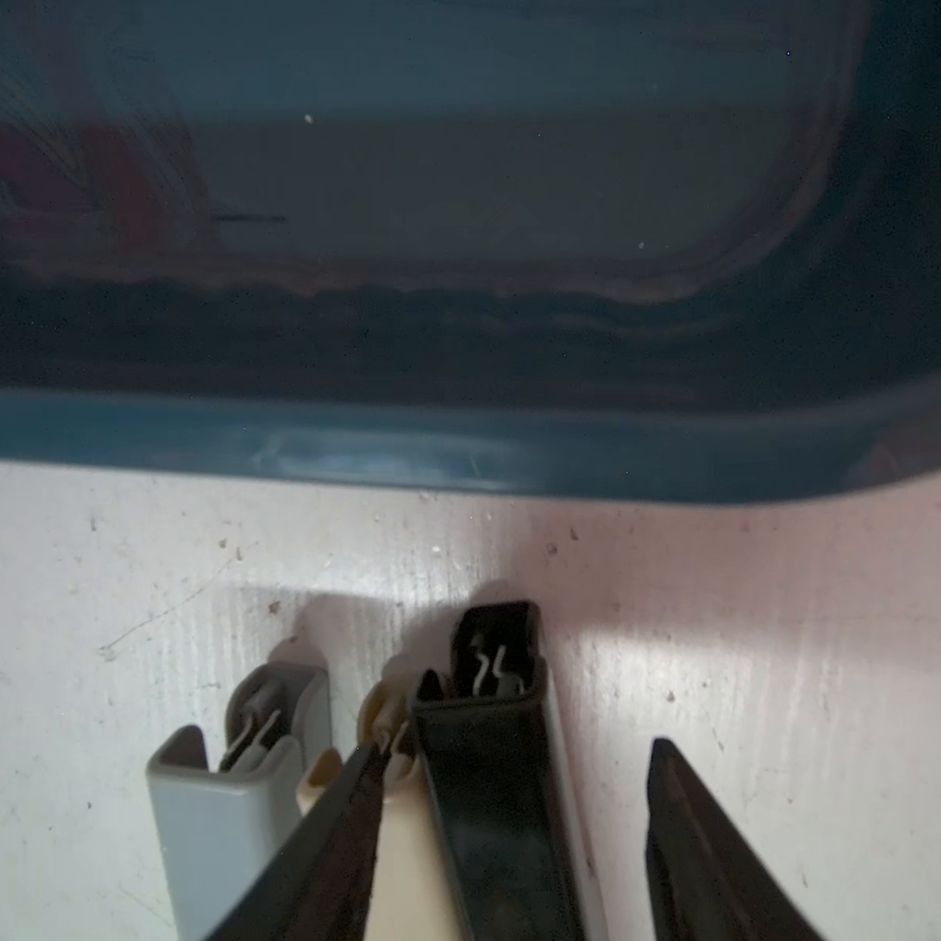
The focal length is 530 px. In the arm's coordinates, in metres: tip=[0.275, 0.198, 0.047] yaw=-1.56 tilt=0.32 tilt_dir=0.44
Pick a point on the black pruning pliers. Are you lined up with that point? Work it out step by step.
Black pruning pliers: pixel (499, 822)
Going straight down, the gripper lands at: (529, 748)
Offset right in the image ≈ -0.006 m
Offset up in the image ≈ -0.016 m
Image right, in the arm's axes = (cos(yaw), sin(yaw)) = (cos(-1.56), sin(-1.56)) = (0.011, -1.000)
Image up, in the arm's axes = (-sin(yaw), cos(yaw)) = (1.000, 0.011)
Move = offset right × image right + offset up × image up = -0.006 × (0.011, -1.000) + (-0.016) × (1.000, 0.011) = (-0.016, 0.006) m
Goal = tip + move = (0.275, 0.198) + (-0.016, 0.006) = (0.259, 0.204) m
Distance to move = √((-0.016)² + 0.006²) = 0.017 m
Lined up (within 0.02 m)? 0.017 < 0.02, so yes
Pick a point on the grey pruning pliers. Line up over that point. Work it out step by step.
Grey pruning pliers: pixel (216, 822)
Going straight down, the gripper lands at: (529, 748)
Offset right in the image ≈ -0.066 m
Offset up in the image ≈ -0.022 m
Image right, in the arm's axes = (cos(yaw), sin(yaw)) = (cos(-1.56), sin(-1.56)) = (0.011, -1.000)
Image up, in the arm's axes = (-sin(yaw), cos(yaw)) = (1.000, 0.011)
Move = offset right × image right + offset up × image up = -0.066 × (0.011, -1.000) + (-0.022) × (1.000, 0.011) = (-0.023, 0.066) m
Goal = tip + move = (0.275, 0.198) + (-0.023, 0.066) = (0.252, 0.264) m
Distance to move = √((-0.023)² + 0.066²) = 0.070 m
Lined up before the move (within 0.02 m)? 0.070 ≥ 0.02, so no
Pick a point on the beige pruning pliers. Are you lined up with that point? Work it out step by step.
Beige pruning pliers: pixel (399, 855)
Going straight down, the gripper lands at: (529, 748)
Offset right in the image ≈ -0.027 m
Offset up in the image ≈ -0.026 m
Image right, in the arm's axes = (cos(yaw), sin(yaw)) = (cos(-1.56), sin(-1.56)) = (0.011, -1.000)
Image up, in the arm's axes = (-sin(yaw), cos(yaw)) = (1.000, 0.011)
Move = offset right × image right + offset up × image up = -0.027 × (0.011, -1.000) + (-0.026) × (1.000, 0.011) = (-0.026, 0.027) m
Goal = tip + move = (0.275, 0.198) + (-0.026, 0.027) = (0.249, 0.225) m
Distance to move = √((-0.026)² + 0.027²) = 0.037 m
Lined up (within 0.02 m)? 0.037 ≥ 0.02, so no
